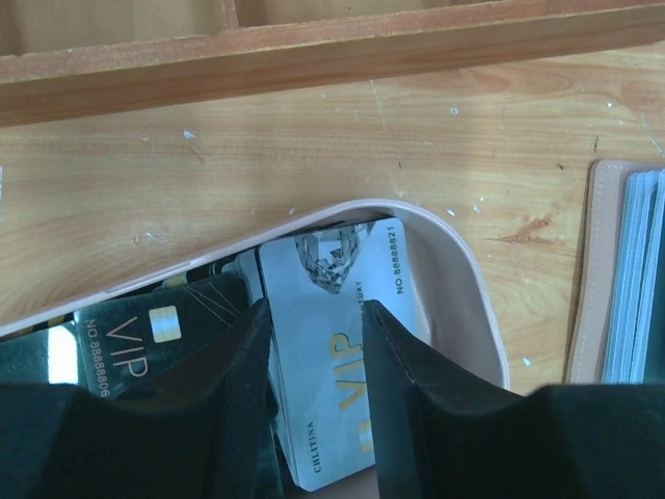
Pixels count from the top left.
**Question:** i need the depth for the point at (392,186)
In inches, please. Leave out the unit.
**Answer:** 7.1

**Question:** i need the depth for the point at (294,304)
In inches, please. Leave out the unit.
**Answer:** 5.8

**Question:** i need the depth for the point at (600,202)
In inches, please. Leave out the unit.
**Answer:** 7.5

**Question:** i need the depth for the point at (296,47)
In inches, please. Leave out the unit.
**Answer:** 4.9

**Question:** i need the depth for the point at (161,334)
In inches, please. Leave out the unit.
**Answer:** 5.5

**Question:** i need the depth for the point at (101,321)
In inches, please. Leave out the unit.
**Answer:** 5.4

